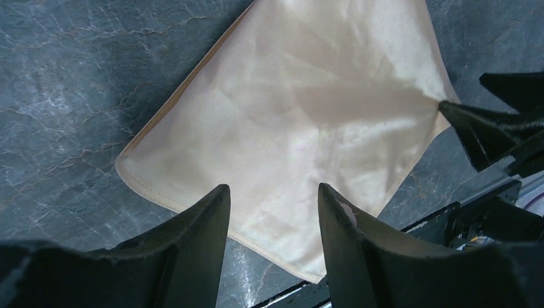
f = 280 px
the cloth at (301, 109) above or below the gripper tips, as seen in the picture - above
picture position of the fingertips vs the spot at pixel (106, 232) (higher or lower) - higher
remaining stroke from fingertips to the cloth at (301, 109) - 9 centimeters
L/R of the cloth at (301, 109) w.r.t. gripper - right
